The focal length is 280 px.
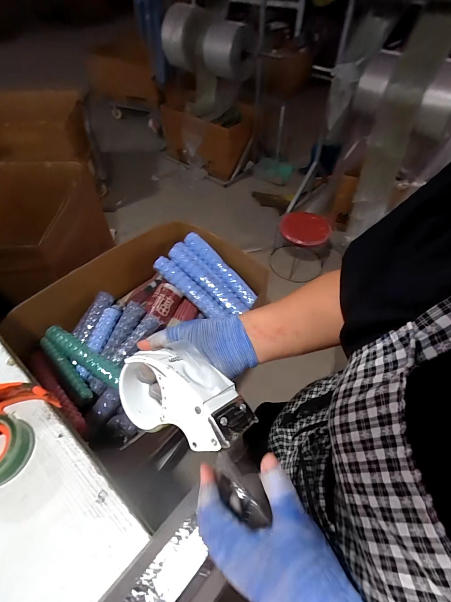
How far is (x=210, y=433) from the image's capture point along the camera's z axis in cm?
27.0

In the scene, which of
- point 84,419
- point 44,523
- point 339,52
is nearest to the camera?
point 44,523

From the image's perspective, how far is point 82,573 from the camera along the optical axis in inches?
14.47

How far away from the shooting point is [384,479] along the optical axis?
20.3 cm

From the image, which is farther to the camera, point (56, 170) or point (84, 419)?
point (56, 170)

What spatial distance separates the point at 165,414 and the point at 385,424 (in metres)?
0.204

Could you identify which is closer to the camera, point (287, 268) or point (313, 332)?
point (313, 332)

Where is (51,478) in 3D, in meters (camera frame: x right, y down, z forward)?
(-0.264, 0.269, 0.432)

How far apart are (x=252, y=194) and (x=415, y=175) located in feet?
3.578

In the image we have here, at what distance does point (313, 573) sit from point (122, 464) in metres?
0.673

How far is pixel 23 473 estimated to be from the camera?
17.19 inches

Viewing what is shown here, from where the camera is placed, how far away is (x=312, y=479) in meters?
0.385

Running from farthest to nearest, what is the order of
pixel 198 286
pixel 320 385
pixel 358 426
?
pixel 198 286, pixel 320 385, pixel 358 426

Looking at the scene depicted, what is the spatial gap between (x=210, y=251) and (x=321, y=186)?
1683 millimetres

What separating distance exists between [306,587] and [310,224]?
5.325 ft

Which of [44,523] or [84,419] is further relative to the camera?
[84,419]

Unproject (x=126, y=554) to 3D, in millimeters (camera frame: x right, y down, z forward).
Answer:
(-132, 335, 376)

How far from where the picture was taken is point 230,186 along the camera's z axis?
7.229 feet

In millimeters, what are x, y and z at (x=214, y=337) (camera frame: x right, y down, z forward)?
(-13, 42, 328)

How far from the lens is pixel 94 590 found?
1.163 feet

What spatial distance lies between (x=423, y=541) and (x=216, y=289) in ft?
3.213

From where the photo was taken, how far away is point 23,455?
1.479 ft

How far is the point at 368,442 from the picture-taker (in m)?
0.221
